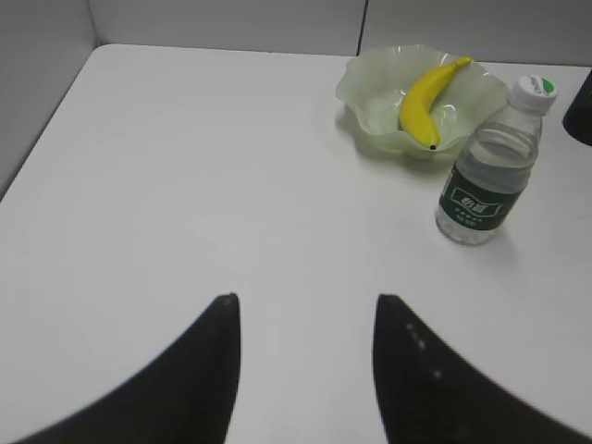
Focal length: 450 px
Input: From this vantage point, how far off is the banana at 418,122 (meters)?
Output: Around 0.519 meters.
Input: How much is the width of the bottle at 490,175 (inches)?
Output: Around 2.3 inches.
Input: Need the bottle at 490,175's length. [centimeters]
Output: Around 17.0 centimeters.
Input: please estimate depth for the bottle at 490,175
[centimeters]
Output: Around 39.2 centimeters.
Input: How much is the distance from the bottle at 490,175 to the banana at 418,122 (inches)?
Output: Around 5.8 inches.
